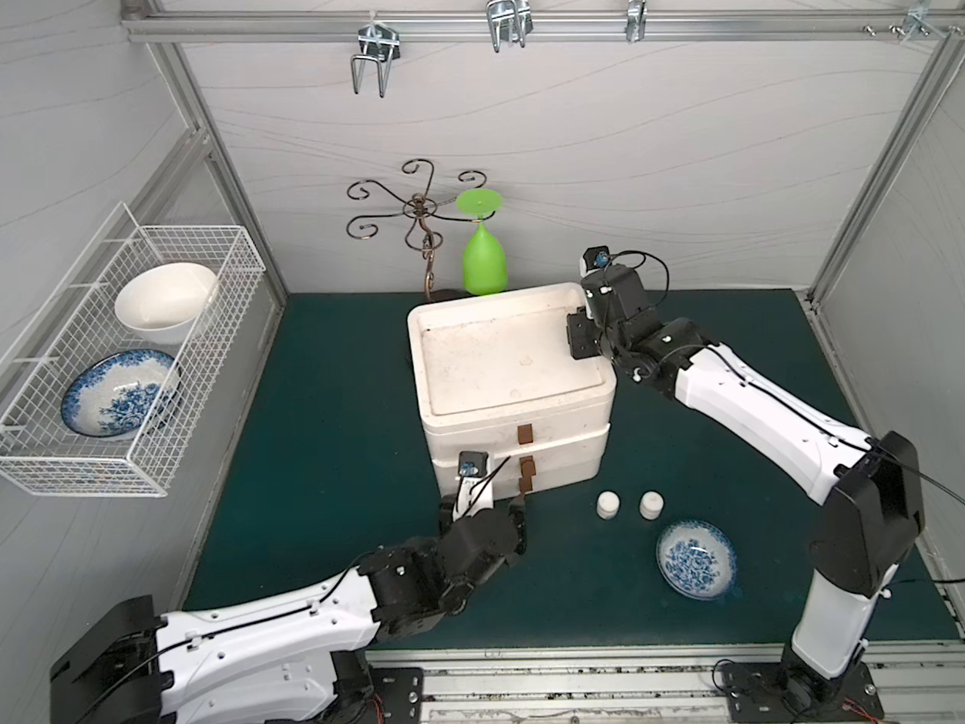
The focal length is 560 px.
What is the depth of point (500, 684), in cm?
76.8
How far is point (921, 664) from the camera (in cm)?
79.1
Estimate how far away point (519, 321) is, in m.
0.869
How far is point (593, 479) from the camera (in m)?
0.961
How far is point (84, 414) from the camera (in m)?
0.627
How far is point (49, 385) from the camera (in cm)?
62.1
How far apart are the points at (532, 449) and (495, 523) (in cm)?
21.5
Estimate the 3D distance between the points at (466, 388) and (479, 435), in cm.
7.0
